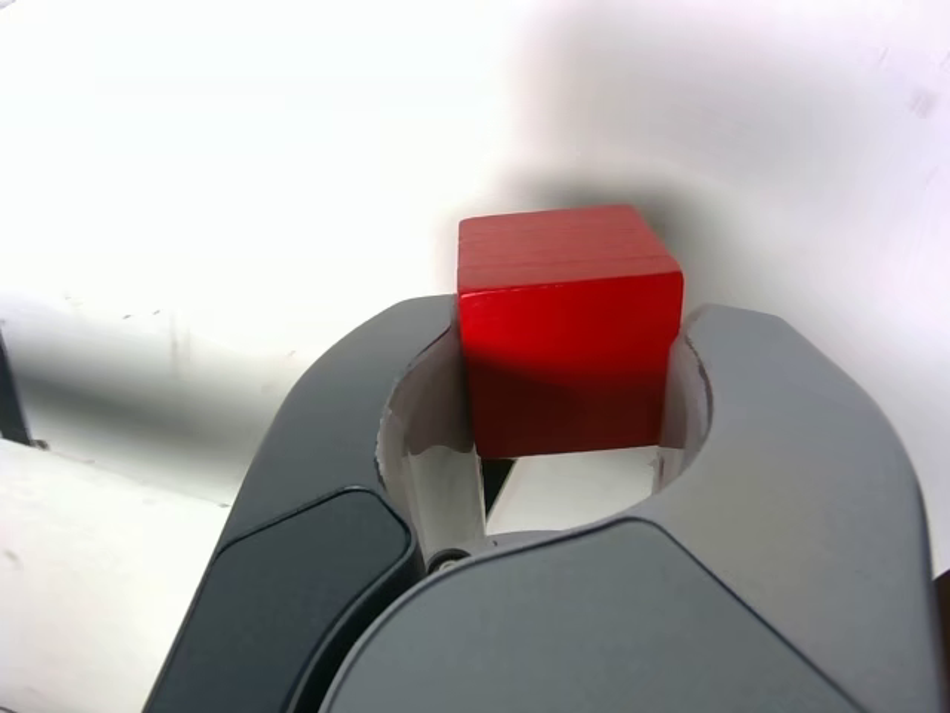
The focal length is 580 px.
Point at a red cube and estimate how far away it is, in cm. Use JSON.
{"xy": [569, 329], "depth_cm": 10.3}
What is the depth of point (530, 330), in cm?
10.3
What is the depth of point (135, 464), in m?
0.34
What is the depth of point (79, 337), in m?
0.28
